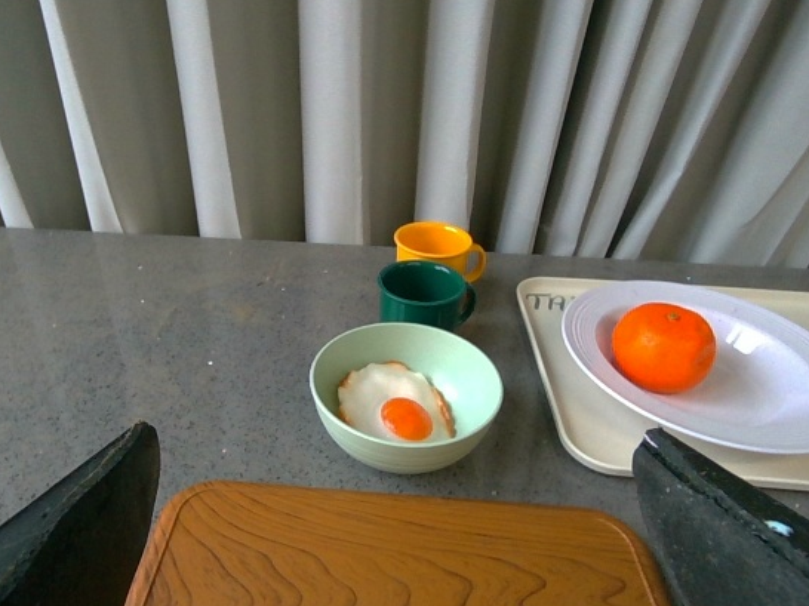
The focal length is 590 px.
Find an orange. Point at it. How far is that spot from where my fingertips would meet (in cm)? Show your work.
Where the fingertips would meet: pixel (390, 444), depth: about 10.2 cm
Orange: pixel (663, 341), depth: about 44.3 cm
Forward = object depth - fingertip depth = 44.3 - 10.2 = 34.1 cm
Right of the fingertips: about 23.6 cm
Down from the fingertips: about -0.5 cm
Straight-line distance = sqrt(forward^2 + right^2 + down^2) = sqrt(34.1^2 + 23.6^2 + (-0.5)^2) = 41.5 cm
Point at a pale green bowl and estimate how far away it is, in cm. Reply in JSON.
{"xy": [465, 377], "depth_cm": 43.2}
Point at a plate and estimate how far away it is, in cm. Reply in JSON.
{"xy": [751, 406], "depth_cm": 45.7}
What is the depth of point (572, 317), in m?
0.523
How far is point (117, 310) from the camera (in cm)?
57.7
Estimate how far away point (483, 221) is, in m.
0.708
